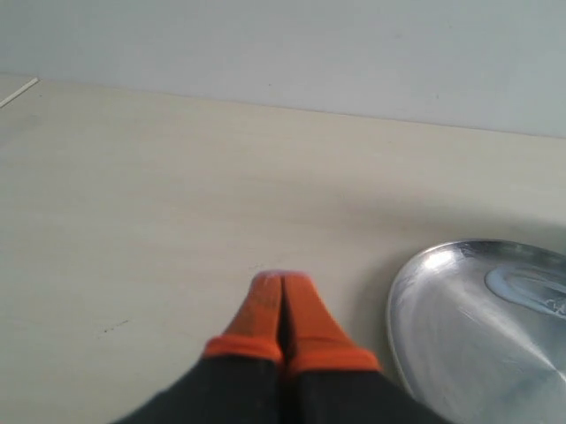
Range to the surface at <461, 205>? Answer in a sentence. As far as I can tell, the surface at <461, 205> is 496 millimetres from the camera.
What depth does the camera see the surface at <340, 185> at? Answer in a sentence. In camera coordinates, the surface at <340, 185> has a depth of 503 millimetres.
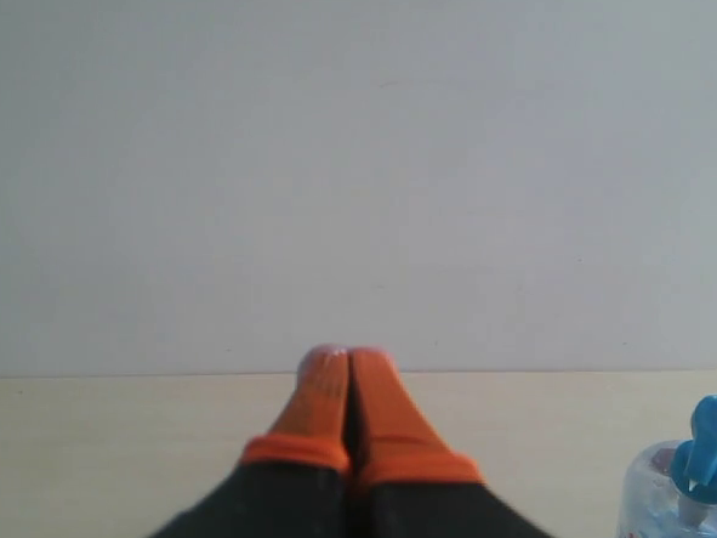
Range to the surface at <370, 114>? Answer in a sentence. As far as I can tell, the surface at <370, 114> is 569 millimetres from the camera.
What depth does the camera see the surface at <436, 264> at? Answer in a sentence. In camera coordinates, the surface at <436, 264> has a depth of 671 millimetres.
